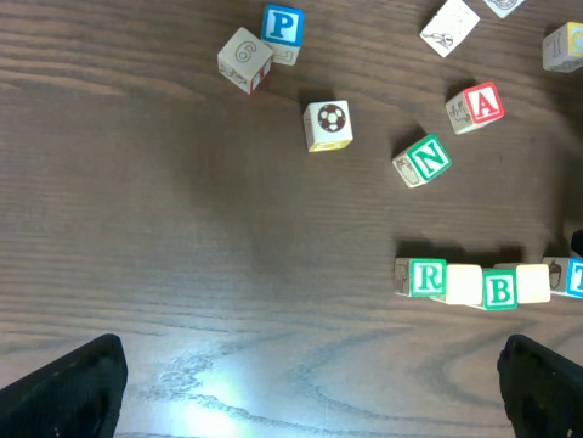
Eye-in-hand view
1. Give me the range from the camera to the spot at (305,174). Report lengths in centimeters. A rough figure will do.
Roughly 32 centimeters
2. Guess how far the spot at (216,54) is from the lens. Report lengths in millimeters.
Roughly 319 millimeters
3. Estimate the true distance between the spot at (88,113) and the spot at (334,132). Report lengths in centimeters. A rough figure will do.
Roughly 19 centimeters
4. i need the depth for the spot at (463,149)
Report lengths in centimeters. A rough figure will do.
Roughly 34 centimeters
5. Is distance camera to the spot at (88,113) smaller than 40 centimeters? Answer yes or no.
Yes
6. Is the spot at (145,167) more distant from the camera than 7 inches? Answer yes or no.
Yes
